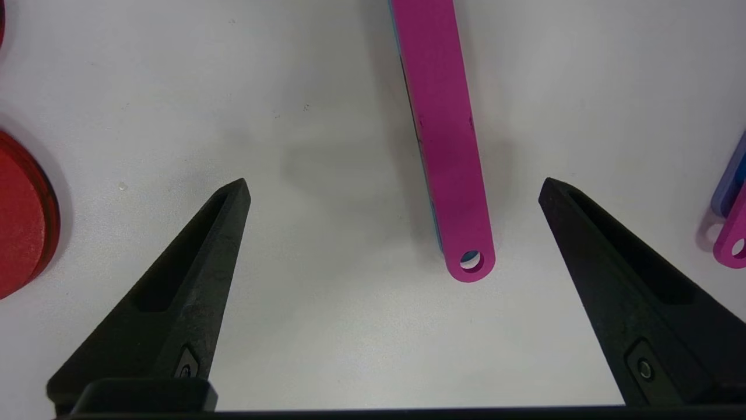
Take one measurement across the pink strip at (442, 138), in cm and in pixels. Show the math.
Real size ≈ 2.0 cm
Edges: (420, 143), (473, 132)
Size in the image = sqrt((473 - 420)^2 + (143 - 132)^2) = 54 px
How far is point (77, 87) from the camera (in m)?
0.129
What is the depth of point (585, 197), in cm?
10.7
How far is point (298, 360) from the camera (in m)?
0.165
